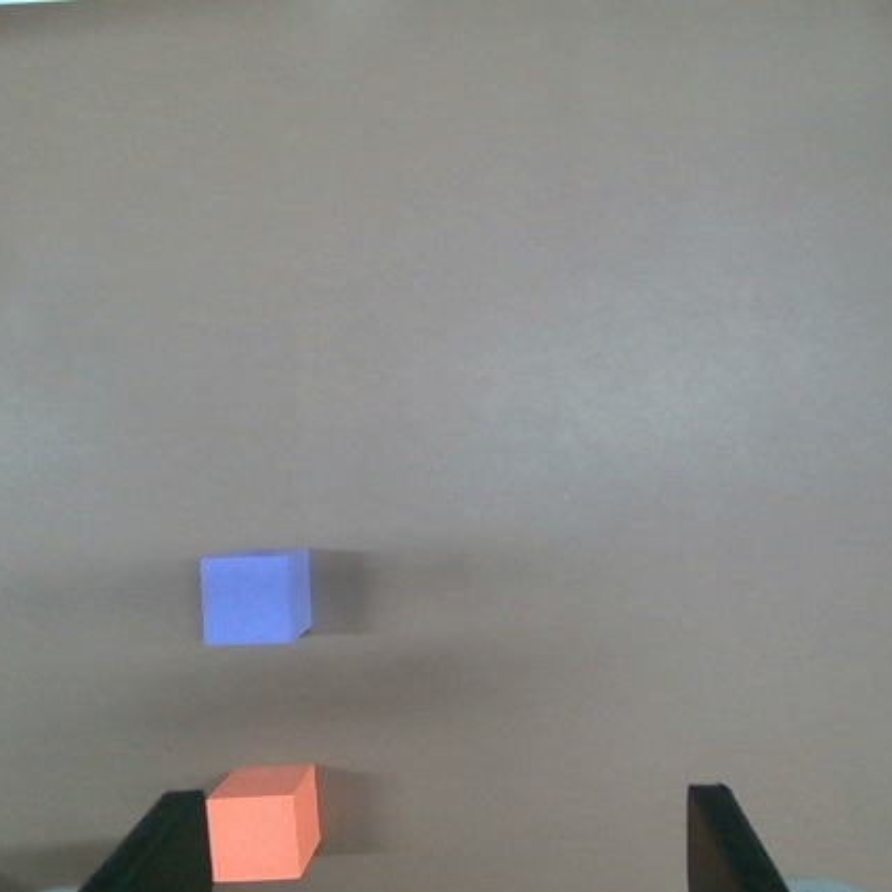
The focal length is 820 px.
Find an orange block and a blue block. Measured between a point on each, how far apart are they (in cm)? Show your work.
Orange block: pixel (261, 809), depth ≈ 56.3 cm
Blue block: pixel (257, 592), depth ≈ 55.3 cm
Offset in the image plane ≈ 15.2 cm
Depth offset = 56.3 - 55.3 = 1.0 cm
Distance = √(offset in the image plane² + depth offset²) = √(15.2² + 1.0²) = 15.2 cm
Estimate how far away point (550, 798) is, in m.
0.620
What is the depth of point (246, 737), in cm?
62.1
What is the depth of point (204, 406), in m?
0.607
